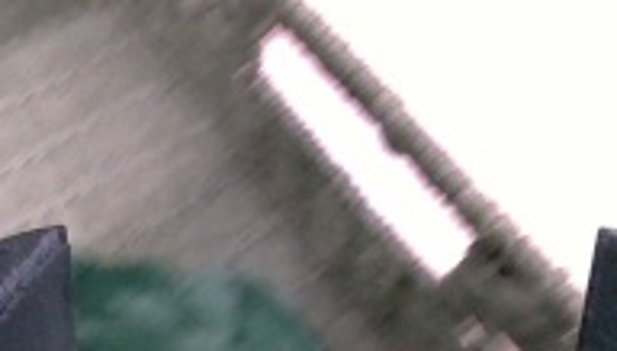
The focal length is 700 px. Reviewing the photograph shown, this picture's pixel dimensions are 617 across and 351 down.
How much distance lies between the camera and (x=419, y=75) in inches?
12.13

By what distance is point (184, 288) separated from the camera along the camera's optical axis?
18.4 centimetres

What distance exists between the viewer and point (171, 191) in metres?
0.266

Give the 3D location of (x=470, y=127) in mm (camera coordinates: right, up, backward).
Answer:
(67, 20, -297)

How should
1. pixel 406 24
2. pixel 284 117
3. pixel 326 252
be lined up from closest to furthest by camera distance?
pixel 284 117 → pixel 326 252 → pixel 406 24

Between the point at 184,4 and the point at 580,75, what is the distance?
18.0 cm

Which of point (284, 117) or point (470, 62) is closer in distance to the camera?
point (284, 117)

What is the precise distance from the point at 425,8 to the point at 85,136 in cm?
16.3

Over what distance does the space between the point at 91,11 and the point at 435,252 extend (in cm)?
19.8

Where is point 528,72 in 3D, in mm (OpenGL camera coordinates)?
(95, 44, -314)

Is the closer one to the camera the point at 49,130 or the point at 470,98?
the point at 49,130

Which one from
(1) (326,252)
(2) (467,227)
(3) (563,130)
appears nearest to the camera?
(2) (467,227)

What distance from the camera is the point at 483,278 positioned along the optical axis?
0.524 ft

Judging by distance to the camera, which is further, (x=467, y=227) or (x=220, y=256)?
(x=220, y=256)

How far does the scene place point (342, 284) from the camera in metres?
0.245

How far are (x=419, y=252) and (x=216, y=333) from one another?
2.27 inches

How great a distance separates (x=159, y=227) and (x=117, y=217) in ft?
0.054

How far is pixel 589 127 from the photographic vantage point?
0.302m

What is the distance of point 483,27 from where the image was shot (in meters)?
0.325

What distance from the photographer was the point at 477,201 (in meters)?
0.146

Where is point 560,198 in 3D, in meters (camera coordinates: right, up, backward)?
(0.100, -0.009, -0.283)

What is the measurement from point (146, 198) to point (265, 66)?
84 millimetres

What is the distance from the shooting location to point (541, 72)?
0.314 m
